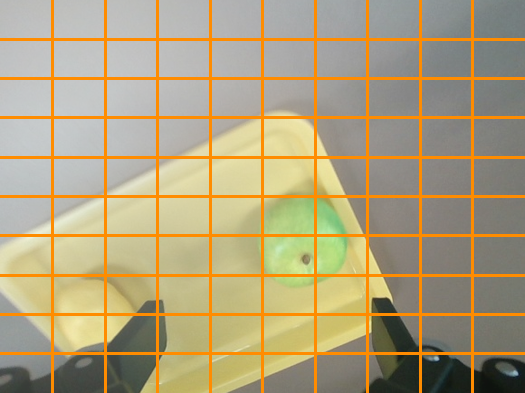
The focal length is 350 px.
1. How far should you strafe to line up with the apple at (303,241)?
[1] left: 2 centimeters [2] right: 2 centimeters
[2] right: 2 centimeters
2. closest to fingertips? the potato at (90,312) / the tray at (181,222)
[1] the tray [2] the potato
[1] the tray
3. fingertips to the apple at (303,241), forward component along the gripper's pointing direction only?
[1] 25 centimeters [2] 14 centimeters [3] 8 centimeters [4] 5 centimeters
[2] 14 centimeters
